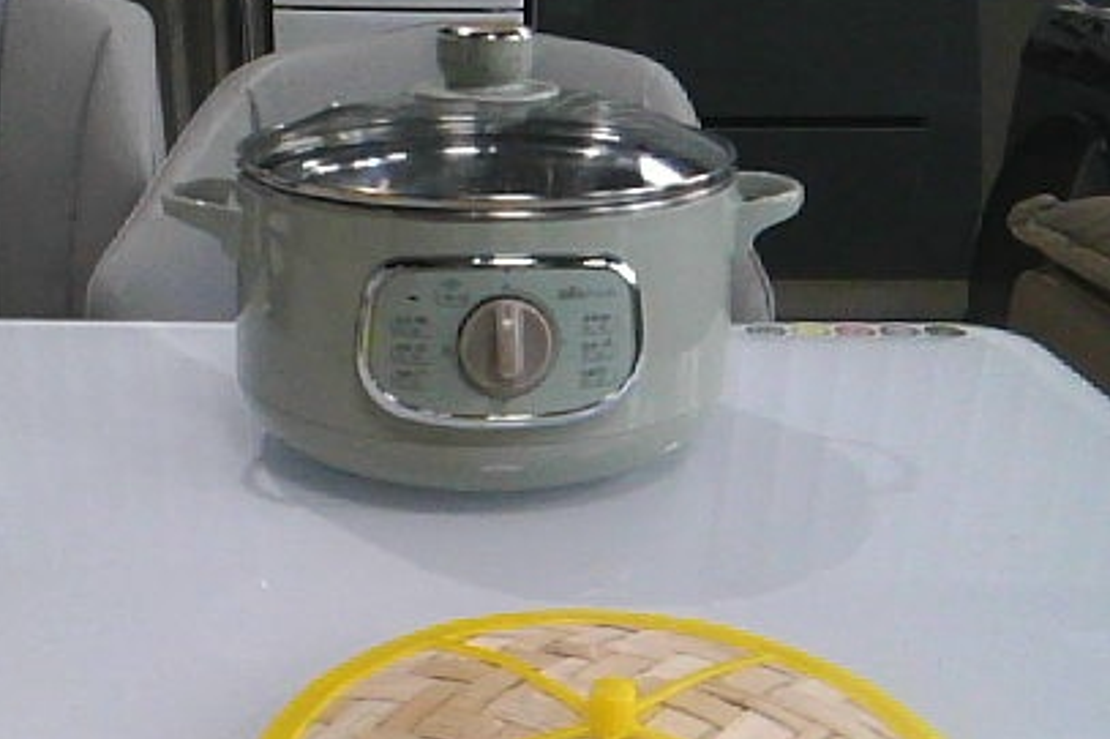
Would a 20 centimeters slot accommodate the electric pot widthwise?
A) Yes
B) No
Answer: B
